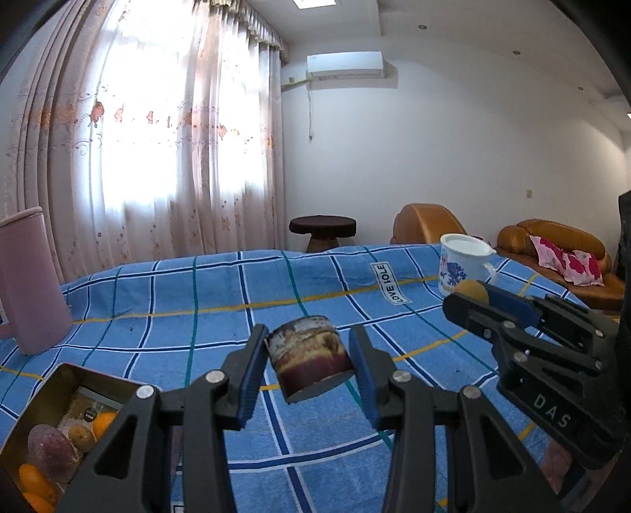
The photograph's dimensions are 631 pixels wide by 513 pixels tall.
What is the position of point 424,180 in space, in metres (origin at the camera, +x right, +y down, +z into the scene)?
(1.185, -0.914, 2.133)

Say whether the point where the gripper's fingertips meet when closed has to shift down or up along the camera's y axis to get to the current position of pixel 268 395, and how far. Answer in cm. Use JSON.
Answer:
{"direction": "down", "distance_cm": 7.9}

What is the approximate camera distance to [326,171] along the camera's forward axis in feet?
7.803

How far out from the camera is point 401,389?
7.0 cm

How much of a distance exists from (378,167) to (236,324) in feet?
7.742

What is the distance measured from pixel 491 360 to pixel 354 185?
2.373 metres

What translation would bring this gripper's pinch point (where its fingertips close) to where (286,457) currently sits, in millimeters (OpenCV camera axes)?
(-16, 102, 6)

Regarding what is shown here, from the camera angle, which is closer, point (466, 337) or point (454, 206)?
point (466, 337)

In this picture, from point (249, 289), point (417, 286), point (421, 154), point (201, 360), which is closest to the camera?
point (201, 360)

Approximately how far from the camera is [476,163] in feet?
6.223

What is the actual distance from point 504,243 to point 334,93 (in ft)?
7.798

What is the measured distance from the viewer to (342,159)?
2.295 m

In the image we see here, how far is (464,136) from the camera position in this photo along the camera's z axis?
72.31 inches

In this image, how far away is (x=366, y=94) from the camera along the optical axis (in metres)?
1.970

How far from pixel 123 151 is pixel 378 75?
7.781ft

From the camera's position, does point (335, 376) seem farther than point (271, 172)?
No

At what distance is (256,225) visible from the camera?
206.8 centimetres

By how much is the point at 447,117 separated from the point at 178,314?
2758 millimetres

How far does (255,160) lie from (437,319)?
80.03 inches

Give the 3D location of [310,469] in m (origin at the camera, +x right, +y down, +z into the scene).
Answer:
(0.001, 0.142, 0.128)

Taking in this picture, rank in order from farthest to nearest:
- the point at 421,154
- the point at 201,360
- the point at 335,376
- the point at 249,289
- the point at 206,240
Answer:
the point at 421,154 → the point at 206,240 → the point at 249,289 → the point at 201,360 → the point at 335,376

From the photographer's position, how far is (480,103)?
1622mm

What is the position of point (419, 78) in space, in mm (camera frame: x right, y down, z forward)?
(1168, -2013, 1740)

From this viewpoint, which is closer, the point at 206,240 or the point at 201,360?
the point at 201,360

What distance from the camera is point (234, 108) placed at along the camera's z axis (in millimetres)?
1497

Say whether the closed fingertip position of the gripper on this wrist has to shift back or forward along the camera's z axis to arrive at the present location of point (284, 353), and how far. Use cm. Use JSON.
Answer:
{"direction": "back", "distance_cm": 3.5}

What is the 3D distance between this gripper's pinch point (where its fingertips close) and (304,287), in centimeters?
24.4
